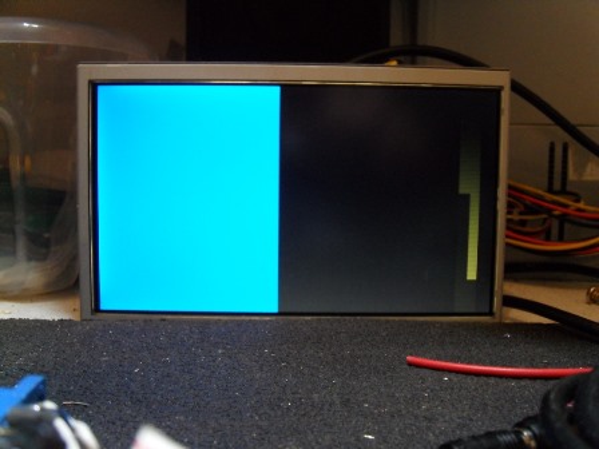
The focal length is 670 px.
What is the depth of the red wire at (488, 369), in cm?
20.7
